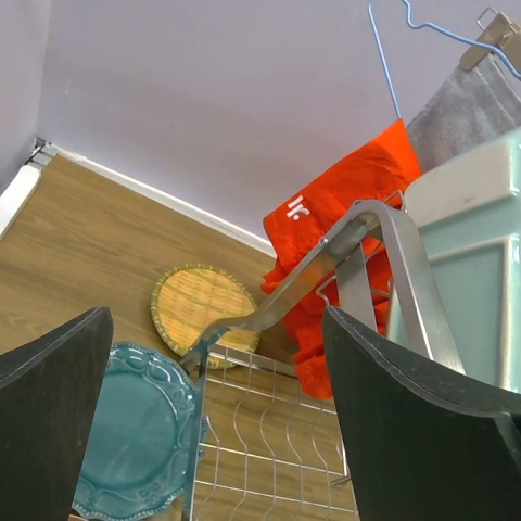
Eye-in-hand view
Suppose someone pokes the grey cloth at (477,105) so it slides left in the picture; does it go away from the centre or toward the centre of the frame?
Toward the centre
Should a rope on the grey cloth at (477,105) be pulled rightwards to centre it in the frame?
No
